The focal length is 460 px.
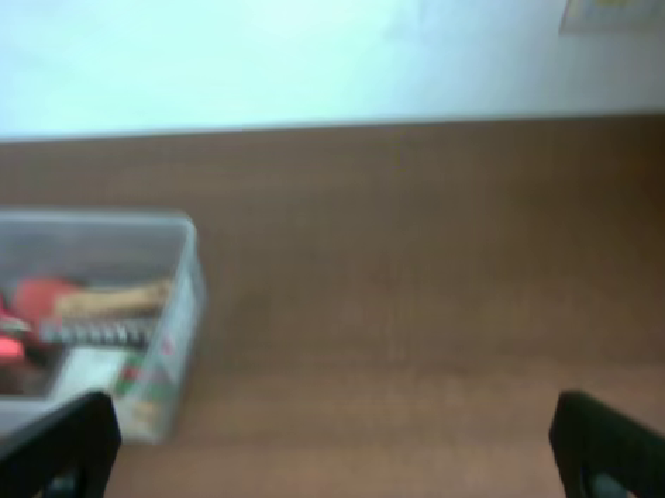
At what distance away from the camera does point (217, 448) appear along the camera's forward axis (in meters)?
0.372

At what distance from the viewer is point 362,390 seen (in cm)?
40.3

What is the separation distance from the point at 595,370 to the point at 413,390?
0.166 m

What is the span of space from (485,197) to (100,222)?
1.413 feet

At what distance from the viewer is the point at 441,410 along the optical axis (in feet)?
1.282

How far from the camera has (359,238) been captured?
0.522m

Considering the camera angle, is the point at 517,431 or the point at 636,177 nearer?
the point at 517,431

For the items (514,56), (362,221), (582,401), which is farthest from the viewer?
(514,56)

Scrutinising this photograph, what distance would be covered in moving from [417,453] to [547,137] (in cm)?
48.5

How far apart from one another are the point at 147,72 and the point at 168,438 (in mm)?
482

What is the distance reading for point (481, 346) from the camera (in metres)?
0.429

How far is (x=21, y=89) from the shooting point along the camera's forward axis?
629 mm

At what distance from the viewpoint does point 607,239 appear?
1.689ft

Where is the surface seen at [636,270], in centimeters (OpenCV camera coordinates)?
(32.3, 2.3, 48.6)

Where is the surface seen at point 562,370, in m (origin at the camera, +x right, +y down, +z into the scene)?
(0.207, 0.110, 0.412)

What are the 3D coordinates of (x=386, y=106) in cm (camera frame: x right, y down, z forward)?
(8.1, -21.3, 67.8)

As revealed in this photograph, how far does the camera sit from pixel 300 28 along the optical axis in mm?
586

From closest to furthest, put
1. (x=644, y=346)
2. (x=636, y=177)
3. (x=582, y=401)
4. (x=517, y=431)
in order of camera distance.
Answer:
(x=582, y=401)
(x=517, y=431)
(x=644, y=346)
(x=636, y=177)

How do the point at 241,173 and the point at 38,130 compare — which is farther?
the point at 38,130

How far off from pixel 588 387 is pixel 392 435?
18.0 cm

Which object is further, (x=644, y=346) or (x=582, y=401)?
(x=644, y=346)

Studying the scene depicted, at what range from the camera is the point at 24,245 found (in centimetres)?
45.4
